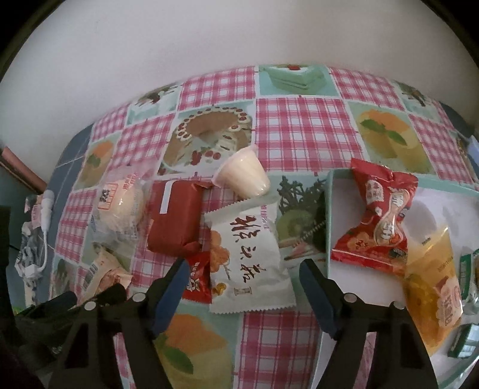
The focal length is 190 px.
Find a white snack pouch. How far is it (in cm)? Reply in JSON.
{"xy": [250, 277], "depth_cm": 12.6}
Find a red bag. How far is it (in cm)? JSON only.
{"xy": [376, 243], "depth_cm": 10.5}
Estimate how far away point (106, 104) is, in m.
0.33
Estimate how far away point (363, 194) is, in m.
0.11
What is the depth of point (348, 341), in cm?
4.1
